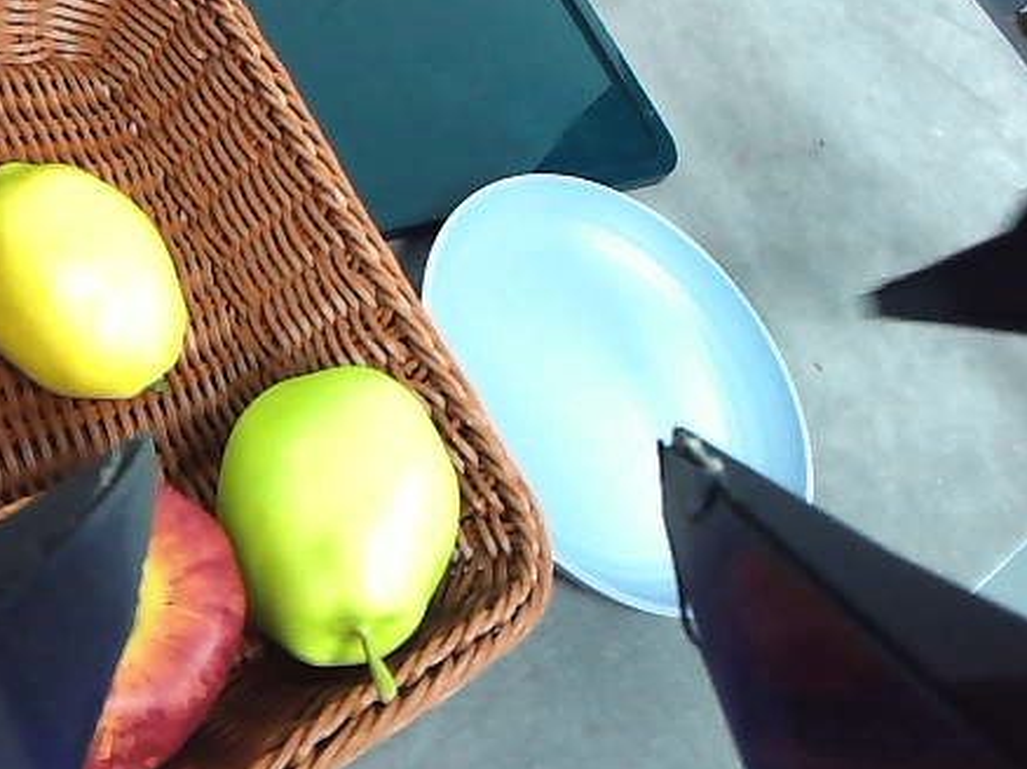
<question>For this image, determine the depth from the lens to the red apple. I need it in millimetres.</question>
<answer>259 millimeters</answer>
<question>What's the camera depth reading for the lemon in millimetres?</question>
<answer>300 millimeters</answer>
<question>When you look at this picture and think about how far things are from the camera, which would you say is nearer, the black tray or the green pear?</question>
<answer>the green pear</answer>
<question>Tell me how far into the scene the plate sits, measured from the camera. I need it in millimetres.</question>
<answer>479 millimeters</answer>
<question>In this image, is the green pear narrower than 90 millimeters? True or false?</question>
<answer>true</answer>
